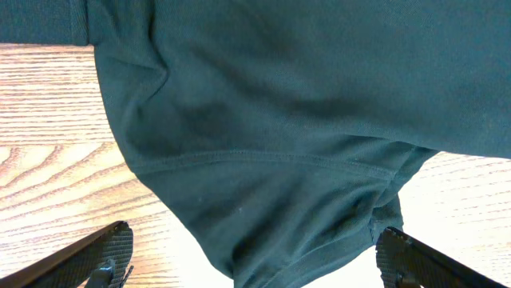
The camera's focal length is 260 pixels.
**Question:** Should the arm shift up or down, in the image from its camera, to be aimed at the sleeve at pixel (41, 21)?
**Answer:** up

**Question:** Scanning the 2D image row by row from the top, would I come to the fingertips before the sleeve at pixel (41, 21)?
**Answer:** no

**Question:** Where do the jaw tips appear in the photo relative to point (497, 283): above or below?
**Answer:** above

